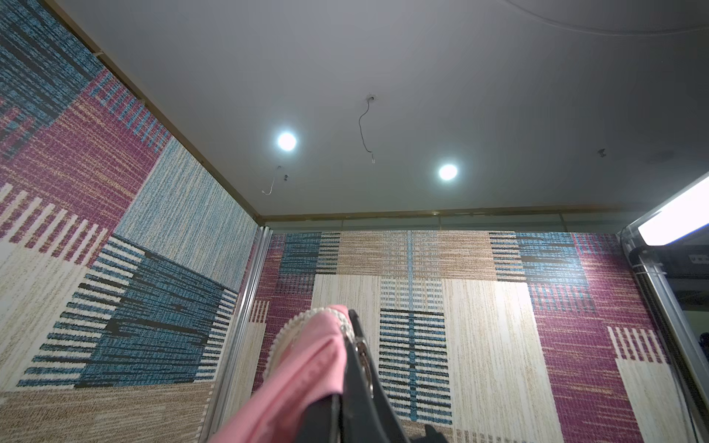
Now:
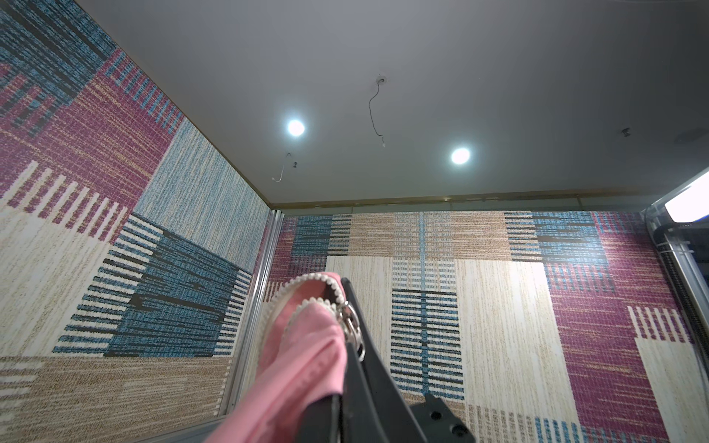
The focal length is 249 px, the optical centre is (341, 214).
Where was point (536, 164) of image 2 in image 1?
[520, 180]
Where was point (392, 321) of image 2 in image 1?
[380, 342]
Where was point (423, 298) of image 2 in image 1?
[411, 318]
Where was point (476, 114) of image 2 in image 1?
[463, 132]
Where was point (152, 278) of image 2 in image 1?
[131, 302]
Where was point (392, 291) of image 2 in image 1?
[380, 311]
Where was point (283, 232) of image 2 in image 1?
[271, 249]
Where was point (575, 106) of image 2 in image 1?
[555, 127]
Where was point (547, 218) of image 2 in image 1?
[529, 238]
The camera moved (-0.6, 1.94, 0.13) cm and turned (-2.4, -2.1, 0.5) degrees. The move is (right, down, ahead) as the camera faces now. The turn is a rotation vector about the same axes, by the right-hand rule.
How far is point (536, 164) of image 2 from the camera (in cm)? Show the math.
Same point in image 1: (520, 180)
Lens distortion: small
With the camera's turn undone = (520, 180) rotated by (2.4, 2.1, -0.5) degrees = (535, 167)
Parallax in y = 167 - 164 = 3 px, too small to triangulate
Depth by eye ~ 204.2 cm
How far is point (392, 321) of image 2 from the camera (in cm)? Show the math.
Same point in image 1: (380, 342)
Lens distortion: small, but non-square pixels can throw off triangulation
Depth by eye ~ 63.6 cm
